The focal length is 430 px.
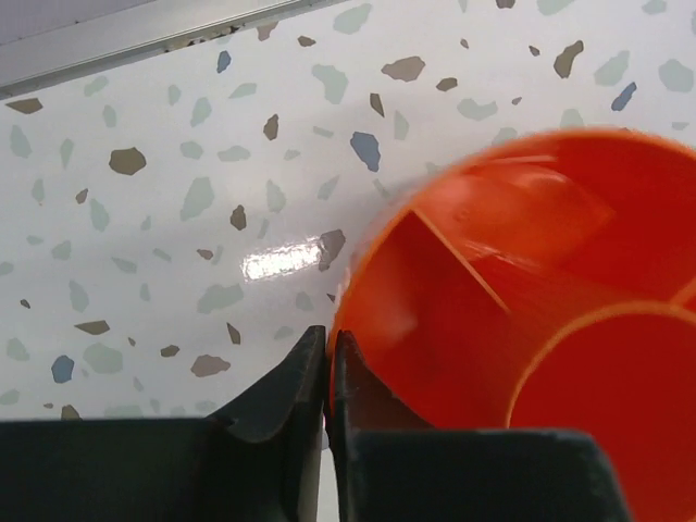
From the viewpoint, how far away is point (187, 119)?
214 millimetres

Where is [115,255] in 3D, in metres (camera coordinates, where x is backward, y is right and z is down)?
(-0.220, -0.125, -0.005)

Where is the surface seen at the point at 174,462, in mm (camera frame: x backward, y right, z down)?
(-31, -13, 15)

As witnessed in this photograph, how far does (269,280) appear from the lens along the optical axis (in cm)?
22.0

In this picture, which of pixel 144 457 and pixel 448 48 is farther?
pixel 448 48

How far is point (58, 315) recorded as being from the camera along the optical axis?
0.224 m

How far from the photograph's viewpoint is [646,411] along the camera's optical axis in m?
0.142

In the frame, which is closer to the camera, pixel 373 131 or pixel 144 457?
pixel 144 457

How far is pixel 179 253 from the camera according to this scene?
22.0 cm

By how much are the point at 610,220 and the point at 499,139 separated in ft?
0.224

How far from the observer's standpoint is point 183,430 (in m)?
0.033

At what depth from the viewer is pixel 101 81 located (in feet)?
0.698

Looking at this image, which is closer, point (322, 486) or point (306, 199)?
point (322, 486)

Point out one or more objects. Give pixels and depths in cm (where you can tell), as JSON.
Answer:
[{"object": "metal rail", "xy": [131, 49], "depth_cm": 21.4}, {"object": "tub wall", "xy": [522, 283]}]

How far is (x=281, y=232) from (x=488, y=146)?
0.372 feet

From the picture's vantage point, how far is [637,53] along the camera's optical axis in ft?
0.677

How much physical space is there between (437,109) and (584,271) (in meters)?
0.103

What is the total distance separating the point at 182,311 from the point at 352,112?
0.444 feet
